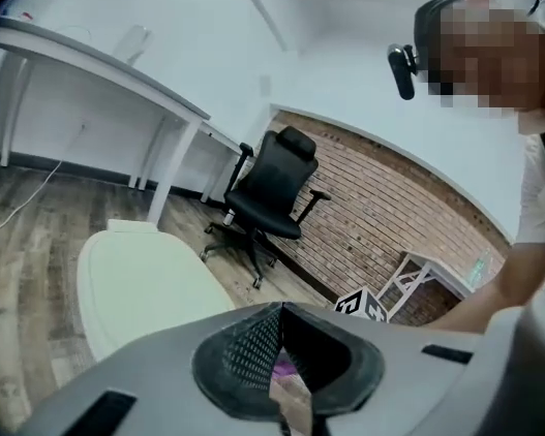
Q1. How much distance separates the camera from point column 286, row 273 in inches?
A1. The camera is 52.1 inches from point column 286, row 273.

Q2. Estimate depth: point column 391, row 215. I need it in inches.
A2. 42.7 inches, roughly.

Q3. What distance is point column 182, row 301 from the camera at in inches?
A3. 7.5 inches, roughly.

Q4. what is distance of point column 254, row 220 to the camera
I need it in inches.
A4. 33.1 inches from the camera.

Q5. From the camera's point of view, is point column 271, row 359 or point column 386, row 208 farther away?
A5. It would be point column 386, row 208.

